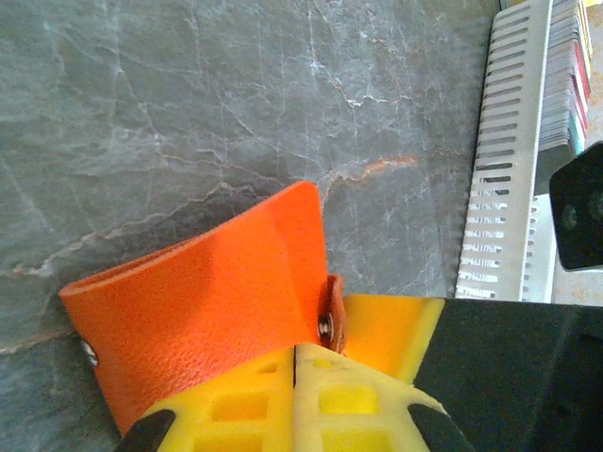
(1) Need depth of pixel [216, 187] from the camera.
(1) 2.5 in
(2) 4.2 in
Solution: 2
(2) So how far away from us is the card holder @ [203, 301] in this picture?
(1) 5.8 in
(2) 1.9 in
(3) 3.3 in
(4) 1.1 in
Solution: 3
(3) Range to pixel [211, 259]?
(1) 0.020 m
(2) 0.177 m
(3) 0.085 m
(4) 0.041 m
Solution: 3
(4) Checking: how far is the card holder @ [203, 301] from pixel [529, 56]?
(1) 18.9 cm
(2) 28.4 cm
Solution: 2
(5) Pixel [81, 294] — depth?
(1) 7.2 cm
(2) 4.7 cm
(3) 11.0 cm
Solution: 1
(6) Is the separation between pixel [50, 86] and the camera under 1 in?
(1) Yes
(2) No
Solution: 2
